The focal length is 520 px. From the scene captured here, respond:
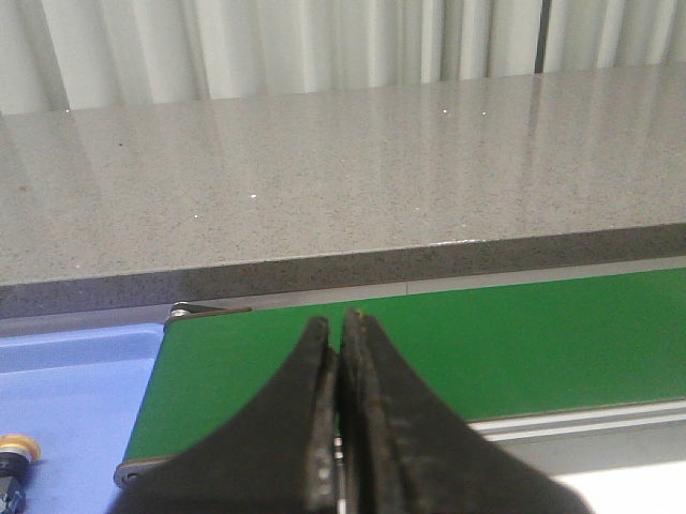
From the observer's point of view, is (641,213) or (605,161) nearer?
(641,213)

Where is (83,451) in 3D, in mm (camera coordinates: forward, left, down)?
(447, 220, 184)

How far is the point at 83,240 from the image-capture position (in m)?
0.578

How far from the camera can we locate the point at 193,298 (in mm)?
530

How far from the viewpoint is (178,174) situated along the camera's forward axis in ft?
2.411

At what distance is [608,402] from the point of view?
0.370 m

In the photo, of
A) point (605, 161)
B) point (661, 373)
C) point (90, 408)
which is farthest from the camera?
point (605, 161)

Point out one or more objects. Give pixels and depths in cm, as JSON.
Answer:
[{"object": "button", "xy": [14, 464], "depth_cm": 40.4}, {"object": "pale blue tray", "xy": [74, 412], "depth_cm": 48.4}, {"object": "green belt", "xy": [430, 347], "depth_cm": 42.7}]

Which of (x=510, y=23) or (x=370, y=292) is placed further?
(x=510, y=23)

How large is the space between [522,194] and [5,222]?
2.001 feet

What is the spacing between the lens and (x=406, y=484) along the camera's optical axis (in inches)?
2.41

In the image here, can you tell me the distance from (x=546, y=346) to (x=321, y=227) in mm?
256

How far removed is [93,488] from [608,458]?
0.401 m

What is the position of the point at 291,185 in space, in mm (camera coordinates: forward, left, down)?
(675, 68, -61)

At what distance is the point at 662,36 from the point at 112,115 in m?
1.129

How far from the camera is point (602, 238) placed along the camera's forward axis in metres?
0.529

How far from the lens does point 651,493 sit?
0.383 m

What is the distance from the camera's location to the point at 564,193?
1.968ft
